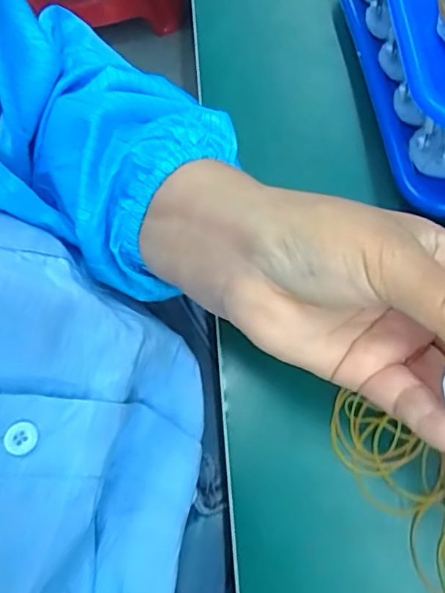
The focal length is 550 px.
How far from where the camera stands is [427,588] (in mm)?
260

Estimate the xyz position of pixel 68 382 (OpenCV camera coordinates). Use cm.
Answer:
(-6.3, 3.4, 25.0)

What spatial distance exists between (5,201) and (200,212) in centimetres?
8.3

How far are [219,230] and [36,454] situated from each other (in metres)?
0.116

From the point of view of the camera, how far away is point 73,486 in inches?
9.86

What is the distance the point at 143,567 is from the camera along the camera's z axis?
0.282 m

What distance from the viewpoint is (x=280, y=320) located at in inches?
8.94

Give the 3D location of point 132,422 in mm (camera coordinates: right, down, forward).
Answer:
(-45, 63, 311)

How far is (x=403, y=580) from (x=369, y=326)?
120mm

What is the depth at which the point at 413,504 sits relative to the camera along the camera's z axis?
27.2cm

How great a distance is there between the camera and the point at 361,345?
0.758 feet

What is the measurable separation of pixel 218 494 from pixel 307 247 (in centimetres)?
21.1

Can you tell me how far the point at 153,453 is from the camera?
305 mm

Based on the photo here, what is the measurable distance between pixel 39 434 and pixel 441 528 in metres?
0.186

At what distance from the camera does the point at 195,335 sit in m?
0.322

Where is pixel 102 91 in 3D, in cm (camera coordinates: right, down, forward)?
(-6.1, -10.8, 28.1)

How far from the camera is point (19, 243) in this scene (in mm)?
247

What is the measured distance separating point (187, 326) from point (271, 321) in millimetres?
102
